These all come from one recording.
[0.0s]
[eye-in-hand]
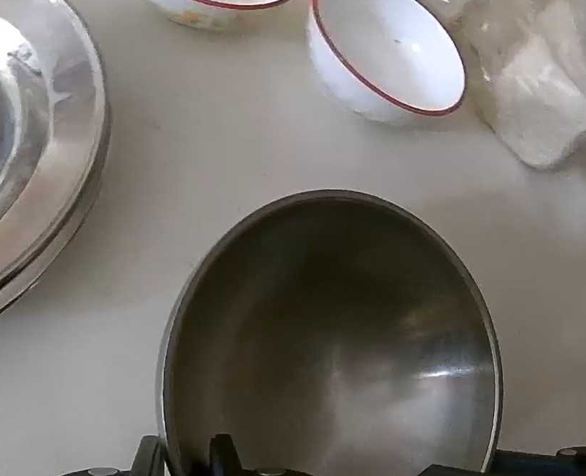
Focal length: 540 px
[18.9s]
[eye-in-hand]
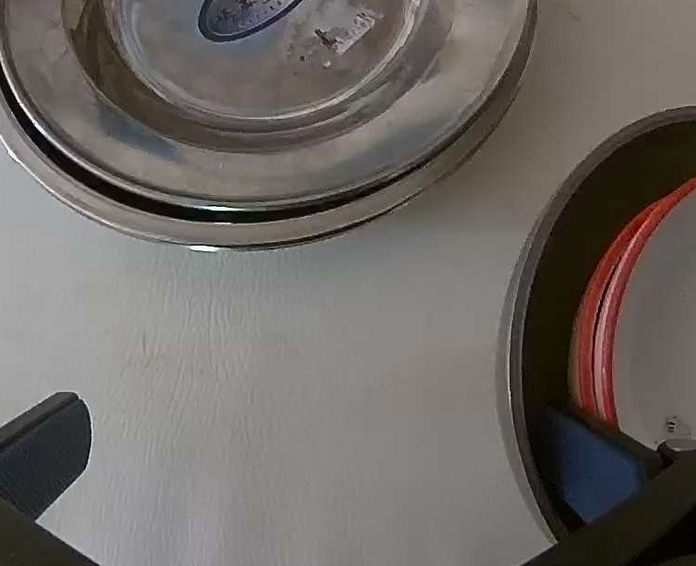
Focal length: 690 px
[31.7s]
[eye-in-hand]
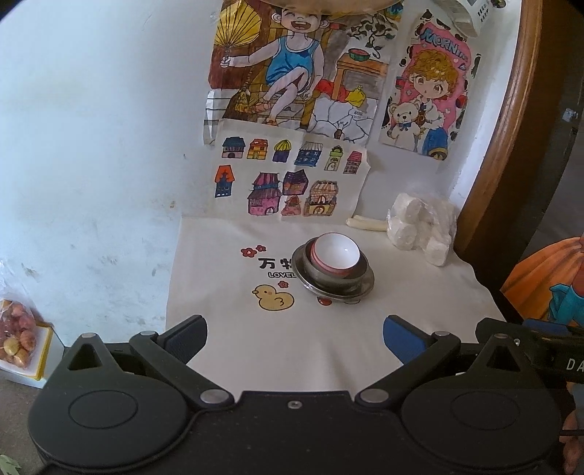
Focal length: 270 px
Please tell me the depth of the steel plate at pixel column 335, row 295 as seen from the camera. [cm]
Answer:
45.7
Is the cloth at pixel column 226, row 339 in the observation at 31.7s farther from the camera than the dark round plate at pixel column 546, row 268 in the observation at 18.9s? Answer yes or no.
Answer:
yes
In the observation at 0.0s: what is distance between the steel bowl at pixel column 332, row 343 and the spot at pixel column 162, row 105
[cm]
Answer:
12.3
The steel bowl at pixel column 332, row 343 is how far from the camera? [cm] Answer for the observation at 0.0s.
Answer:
18.3
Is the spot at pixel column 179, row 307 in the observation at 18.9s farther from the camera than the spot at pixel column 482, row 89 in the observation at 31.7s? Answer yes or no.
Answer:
no
